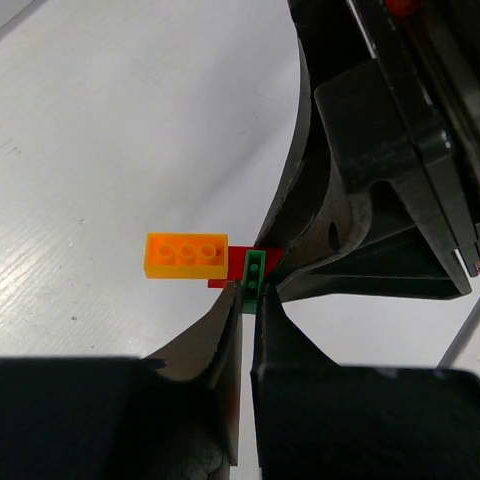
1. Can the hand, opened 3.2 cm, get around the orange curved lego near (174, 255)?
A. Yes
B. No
A.
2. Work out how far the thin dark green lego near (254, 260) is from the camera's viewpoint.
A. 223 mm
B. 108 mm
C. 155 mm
C.
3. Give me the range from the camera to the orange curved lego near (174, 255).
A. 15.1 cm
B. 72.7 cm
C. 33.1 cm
A.
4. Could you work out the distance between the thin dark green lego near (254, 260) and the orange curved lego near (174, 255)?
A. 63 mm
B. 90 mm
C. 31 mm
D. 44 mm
C.
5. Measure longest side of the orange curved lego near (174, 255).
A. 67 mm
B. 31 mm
B.
